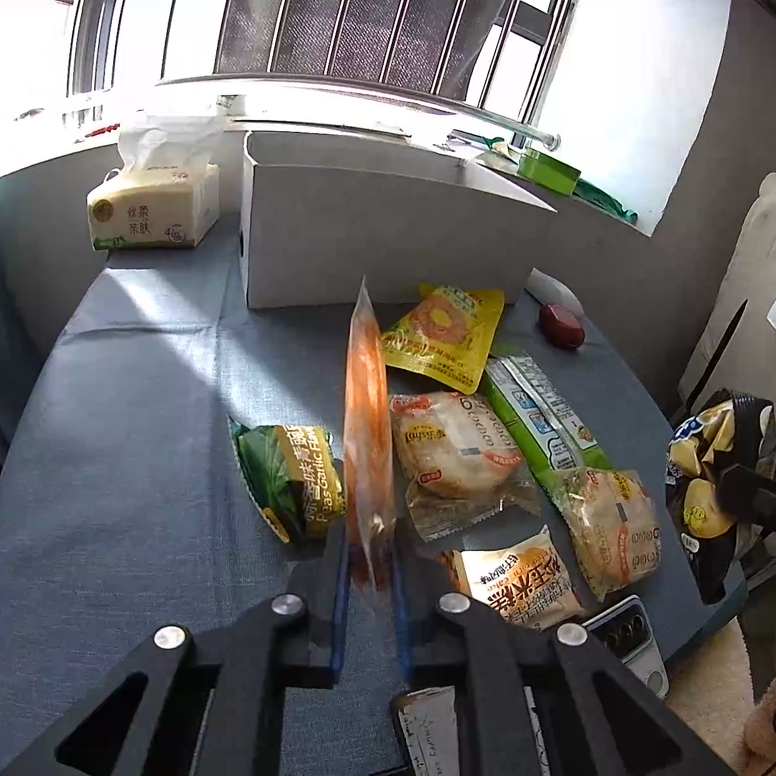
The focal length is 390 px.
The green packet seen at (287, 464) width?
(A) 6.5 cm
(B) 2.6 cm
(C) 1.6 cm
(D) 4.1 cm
D
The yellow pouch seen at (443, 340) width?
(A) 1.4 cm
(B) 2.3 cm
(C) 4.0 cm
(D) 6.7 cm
D
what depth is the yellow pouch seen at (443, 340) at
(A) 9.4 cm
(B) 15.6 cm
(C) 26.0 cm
C
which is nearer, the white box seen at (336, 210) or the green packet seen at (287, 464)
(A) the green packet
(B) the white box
A
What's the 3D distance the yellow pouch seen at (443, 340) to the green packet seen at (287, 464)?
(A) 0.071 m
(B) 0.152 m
B
